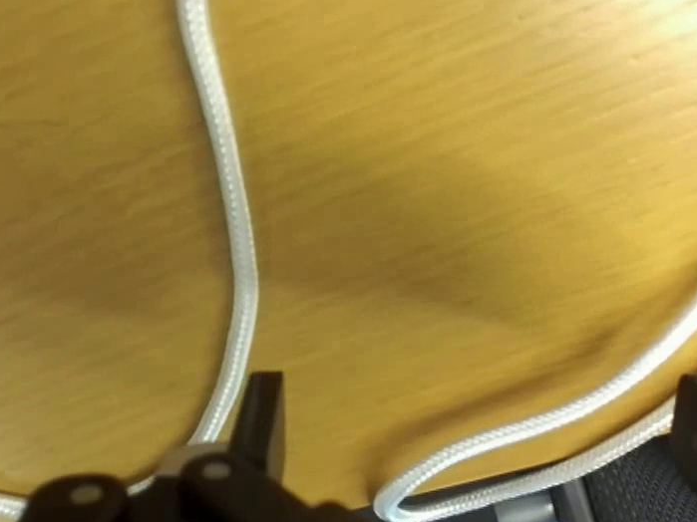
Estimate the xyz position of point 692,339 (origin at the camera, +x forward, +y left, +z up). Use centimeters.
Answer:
(21.0, -9.9, -2.3)

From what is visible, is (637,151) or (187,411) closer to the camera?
(637,151)

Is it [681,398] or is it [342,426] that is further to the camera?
[342,426]

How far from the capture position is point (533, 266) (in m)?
0.198

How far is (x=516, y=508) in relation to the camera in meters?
0.238

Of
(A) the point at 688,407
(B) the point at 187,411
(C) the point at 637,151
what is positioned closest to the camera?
(A) the point at 688,407

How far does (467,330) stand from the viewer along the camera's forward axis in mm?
207

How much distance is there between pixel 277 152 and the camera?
0.182 meters

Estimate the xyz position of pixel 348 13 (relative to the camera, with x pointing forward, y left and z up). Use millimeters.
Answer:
(168, 0, 56)

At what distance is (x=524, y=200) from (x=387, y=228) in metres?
0.036

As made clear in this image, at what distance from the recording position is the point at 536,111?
0.586 ft

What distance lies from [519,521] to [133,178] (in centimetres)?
16.4

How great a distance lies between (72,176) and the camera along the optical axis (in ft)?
0.605

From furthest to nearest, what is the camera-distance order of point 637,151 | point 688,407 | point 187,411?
1. point 187,411
2. point 637,151
3. point 688,407

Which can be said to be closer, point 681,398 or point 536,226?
point 681,398

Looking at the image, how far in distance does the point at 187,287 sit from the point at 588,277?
0.109m

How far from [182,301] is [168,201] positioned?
29 mm

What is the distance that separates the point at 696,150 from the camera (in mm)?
184

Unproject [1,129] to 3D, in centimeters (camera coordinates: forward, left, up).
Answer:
(17.9, 8.4, 3.2)

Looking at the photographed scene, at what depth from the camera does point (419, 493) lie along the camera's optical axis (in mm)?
236

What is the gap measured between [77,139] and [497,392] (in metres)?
0.135

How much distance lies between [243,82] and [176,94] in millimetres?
16

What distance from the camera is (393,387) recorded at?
216mm
